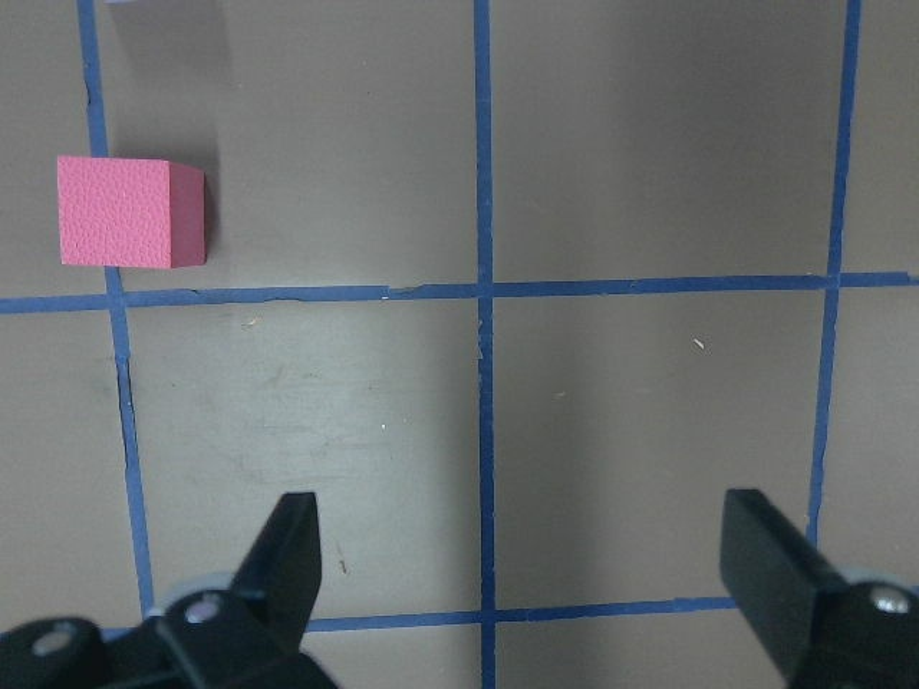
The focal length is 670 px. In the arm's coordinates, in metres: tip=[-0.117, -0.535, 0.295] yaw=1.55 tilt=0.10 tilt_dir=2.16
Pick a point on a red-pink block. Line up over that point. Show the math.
Red-pink block: at (129, 214)
Where the gripper would land: (463, 335)
Offset right in the image ≈ -0.185 m
Offset up in the image ≈ 0.081 m
Image right, in the arm's axes = (cos(yaw), sin(yaw)) = (cos(1.55), sin(1.55)) = (0.021, 1.000)
Image up, in the arm's axes = (-sin(yaw), cos(yaw)) = (-1.000, 0.021)
Move = offset right × image right + offset up × image up = -0.185 × (0.021, 1.000) + 0.081 × (-1.000, 0.021) = (-0.085, -0.183) m
Goal = tip + move = (-0.117, -0.535) + (-0.085, -0.183) = (-0.202, -0.718) m
Distance to move = √((-0.085)² + (-0.183)²) = 0.202 m
Already lined up (within 0.02 m)? 0.202 ≥ 0.02, so no
